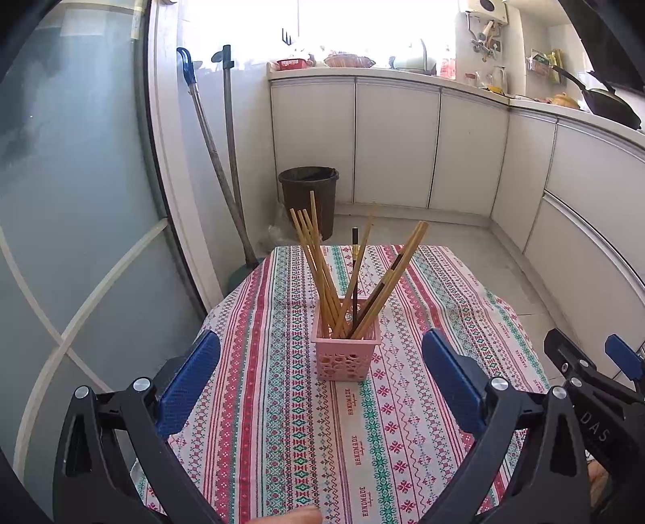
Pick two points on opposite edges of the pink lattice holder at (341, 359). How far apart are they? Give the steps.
True size ≈ 7.1 cm
Edges: (311, 340), (374, 349)
Size in the image = sqrt((374 - 311)^2 + (349 - 340)^2) = 64 px
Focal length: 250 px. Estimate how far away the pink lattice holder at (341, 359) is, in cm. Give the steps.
Distance = focal length * true size / size in the image = 250 * 7.1 / 64 = 27.7 cm
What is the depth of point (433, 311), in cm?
40.8
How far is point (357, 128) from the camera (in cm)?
102.4
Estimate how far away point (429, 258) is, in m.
0.55
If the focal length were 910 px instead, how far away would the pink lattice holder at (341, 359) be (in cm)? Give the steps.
Distance = focal length * true size / size in the image = 910 * 7.1 / 64 = 101.0 cm
